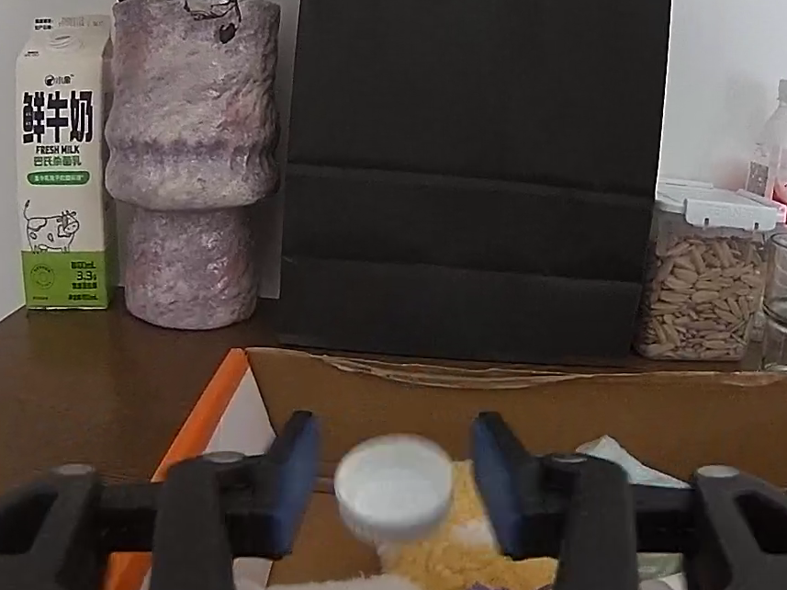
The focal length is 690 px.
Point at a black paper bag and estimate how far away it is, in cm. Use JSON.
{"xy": [476, 121], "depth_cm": 45.4}
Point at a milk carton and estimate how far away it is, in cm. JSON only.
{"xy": [62, 166], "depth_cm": 48.6}
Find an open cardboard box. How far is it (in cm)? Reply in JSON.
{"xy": [493, 378], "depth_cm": 29.8}
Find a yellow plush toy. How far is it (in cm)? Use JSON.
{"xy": [448, 551], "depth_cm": 19.8}
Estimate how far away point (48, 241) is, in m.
0.50
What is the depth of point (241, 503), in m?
0.09
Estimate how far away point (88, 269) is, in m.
0.51
